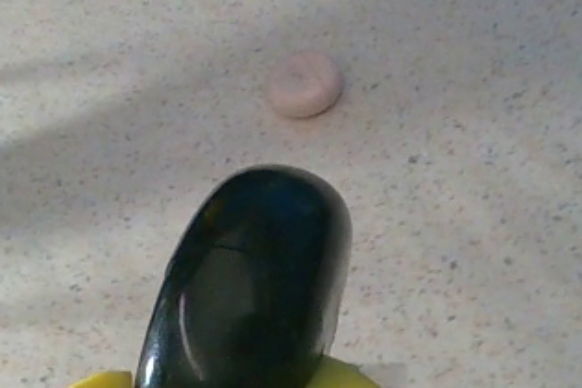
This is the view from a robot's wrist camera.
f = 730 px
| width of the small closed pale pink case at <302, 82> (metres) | 0.048 |
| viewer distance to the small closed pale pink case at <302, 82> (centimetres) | 46.0 |
